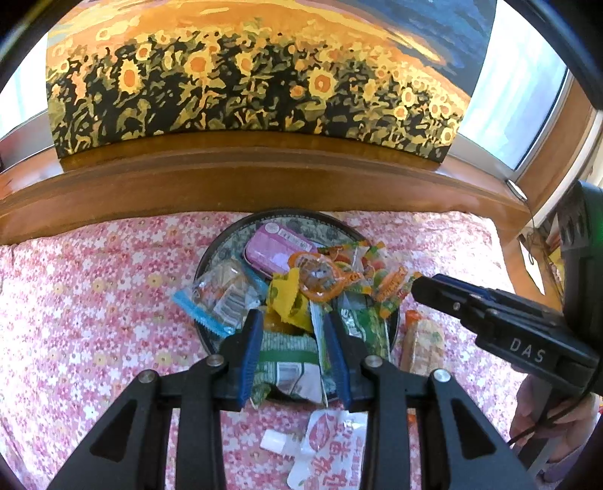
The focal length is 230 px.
- spatial distance the pink tin at <273, 251> to the sunflower painting at <245, 83>: 15.1 cm
- distance to the round dark tray at <211, 251> minus distance to the surface at <333, 400>: 4.5 cm
- farther from lens, the pink tin at <273, 251> or the surface at <431, 275>: the surface at <431, 275>
